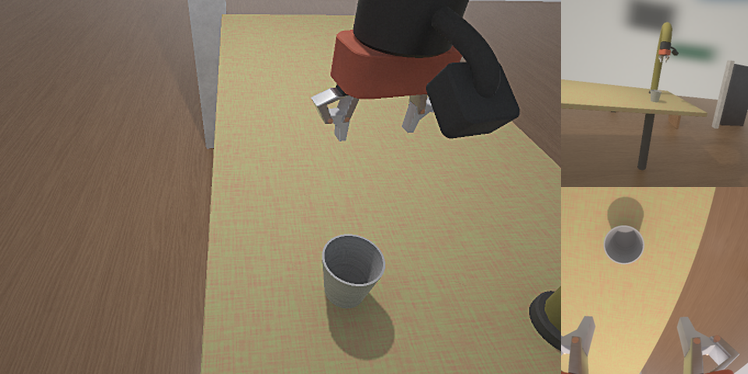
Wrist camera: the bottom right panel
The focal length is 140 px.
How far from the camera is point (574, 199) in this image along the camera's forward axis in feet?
0.88

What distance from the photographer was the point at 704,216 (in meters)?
0.34

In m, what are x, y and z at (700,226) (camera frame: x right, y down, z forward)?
(0.129, -0.146, 0.353)

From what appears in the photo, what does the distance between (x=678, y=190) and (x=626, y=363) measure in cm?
83.6

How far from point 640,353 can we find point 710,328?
62.83 inches

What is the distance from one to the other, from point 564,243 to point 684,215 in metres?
0.33

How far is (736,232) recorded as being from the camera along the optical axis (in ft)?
3.89

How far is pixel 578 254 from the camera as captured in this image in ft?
1.14

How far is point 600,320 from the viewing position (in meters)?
0.49

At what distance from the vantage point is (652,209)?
31.6 centimetres

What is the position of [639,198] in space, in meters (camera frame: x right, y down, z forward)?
(-0.031, -0.199, 0.297)

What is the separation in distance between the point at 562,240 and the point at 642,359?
2.241ft

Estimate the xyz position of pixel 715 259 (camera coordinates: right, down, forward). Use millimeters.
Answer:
(622, -213, 1308)

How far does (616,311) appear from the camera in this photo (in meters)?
0.47

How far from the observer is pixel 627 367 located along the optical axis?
0.72 meters

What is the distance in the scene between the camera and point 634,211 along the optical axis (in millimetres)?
312
